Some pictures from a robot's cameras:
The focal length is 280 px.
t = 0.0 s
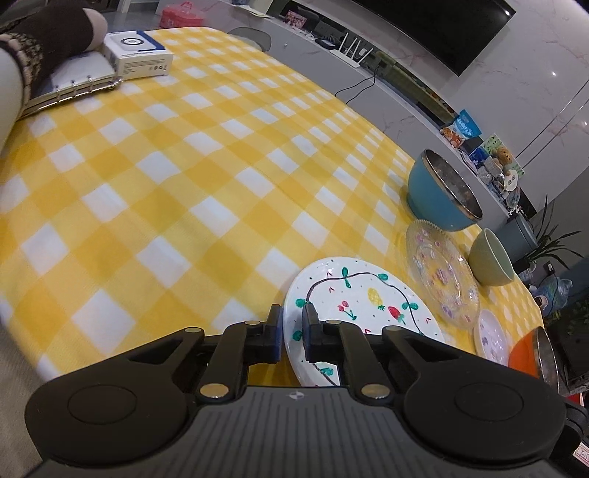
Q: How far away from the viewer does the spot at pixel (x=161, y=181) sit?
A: 18.1 centimeters.
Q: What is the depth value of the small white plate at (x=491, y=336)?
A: 28.8 centimeters.
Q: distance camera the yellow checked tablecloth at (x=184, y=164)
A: 20.1 centimeters.
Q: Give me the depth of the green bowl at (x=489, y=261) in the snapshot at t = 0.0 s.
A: 32.2 centimeters.
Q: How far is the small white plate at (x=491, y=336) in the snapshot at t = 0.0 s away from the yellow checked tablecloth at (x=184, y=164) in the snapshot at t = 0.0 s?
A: 41.2 centimeters.
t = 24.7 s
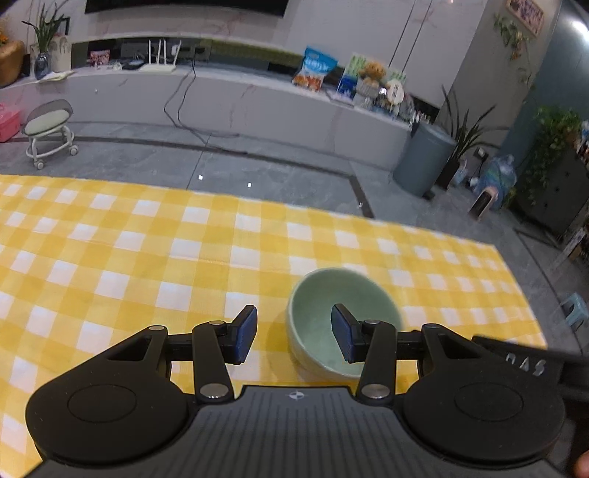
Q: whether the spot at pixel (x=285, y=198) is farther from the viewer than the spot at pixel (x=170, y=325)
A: Yes.
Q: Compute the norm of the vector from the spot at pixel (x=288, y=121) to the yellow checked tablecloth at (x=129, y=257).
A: 127.3 centimeters.
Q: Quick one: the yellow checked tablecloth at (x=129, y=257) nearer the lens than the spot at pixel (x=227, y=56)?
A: Yes.
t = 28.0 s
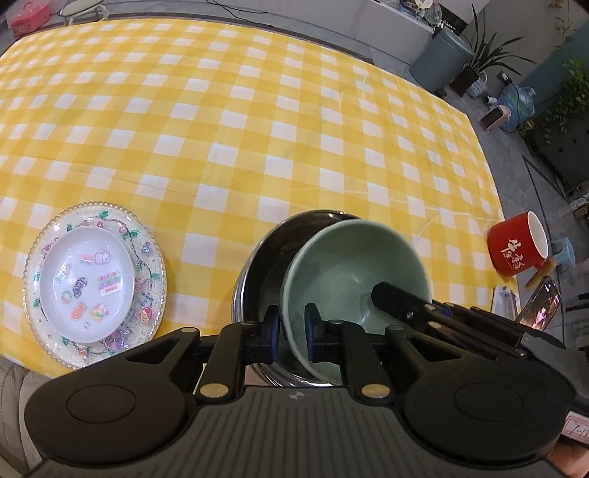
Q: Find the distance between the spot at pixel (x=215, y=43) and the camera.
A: 33.7 centimeters.
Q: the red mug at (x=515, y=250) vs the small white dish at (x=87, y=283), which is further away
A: The red mug.
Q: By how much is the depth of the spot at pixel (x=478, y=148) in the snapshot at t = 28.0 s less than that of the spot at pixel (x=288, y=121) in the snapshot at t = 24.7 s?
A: 84.8 centimeters.
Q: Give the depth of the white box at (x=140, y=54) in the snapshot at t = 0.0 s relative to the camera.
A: 20.9 centimeters.
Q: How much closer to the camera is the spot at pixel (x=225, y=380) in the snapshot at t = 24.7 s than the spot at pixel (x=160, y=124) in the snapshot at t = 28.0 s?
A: 20.0 centimeters.
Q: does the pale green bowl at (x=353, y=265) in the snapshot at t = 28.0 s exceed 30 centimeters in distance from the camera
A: No.
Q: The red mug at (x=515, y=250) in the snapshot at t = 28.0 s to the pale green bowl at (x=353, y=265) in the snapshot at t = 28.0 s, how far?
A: 32.3 centimeters.
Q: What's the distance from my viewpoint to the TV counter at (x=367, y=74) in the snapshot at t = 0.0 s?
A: 136.5 centimeters.
